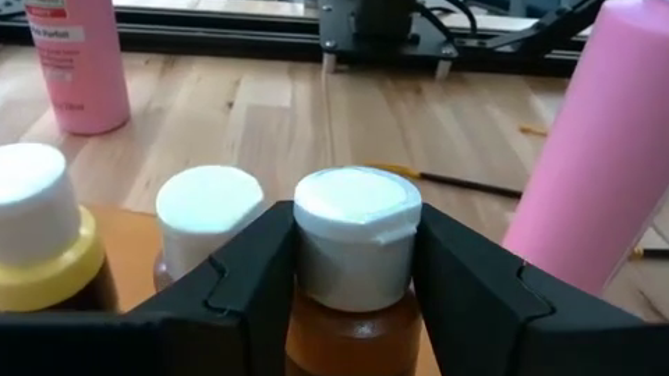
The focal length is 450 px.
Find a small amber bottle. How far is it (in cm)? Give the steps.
Pixel: (354, 329)
Opposite edges: (297, 281), (407, 288)
Size in the image = √((407 - 297)² + (288 - 281)²) = 110 px
True size ≈ 2.3 cm
Depth = focal length × true size / size in the image = 450 × 2.3 / 110 = 9.4 cm
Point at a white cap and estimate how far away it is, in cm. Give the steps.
Pixel: (357, 202)
Opposite edges: (358, 167), (358, 311)
Size in the image = 311 - 167 = 144 px
True size ≈ 3.0 cm
Depth = focal length × true size / size in the image = 450 × 3.0 / 144 = 9.4 cm
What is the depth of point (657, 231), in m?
0.265
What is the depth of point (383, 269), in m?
0.088
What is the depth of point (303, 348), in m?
0.091
